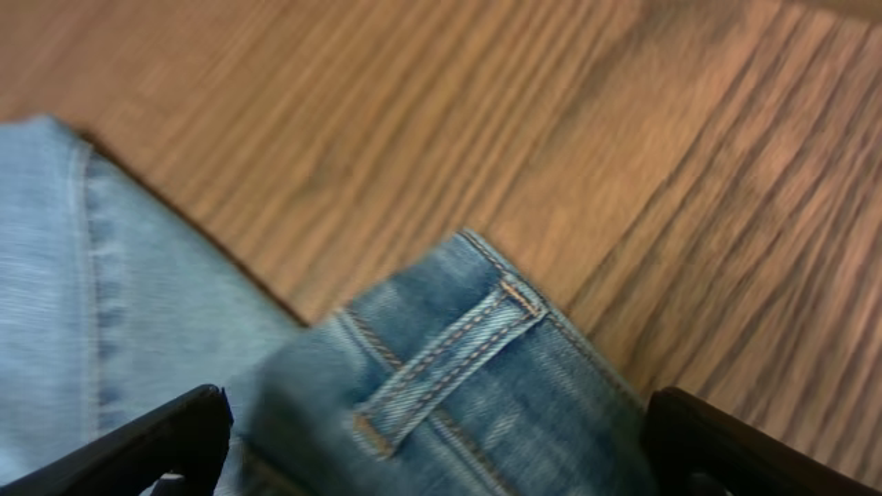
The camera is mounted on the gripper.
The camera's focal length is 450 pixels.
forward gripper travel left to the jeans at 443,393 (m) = 0.016
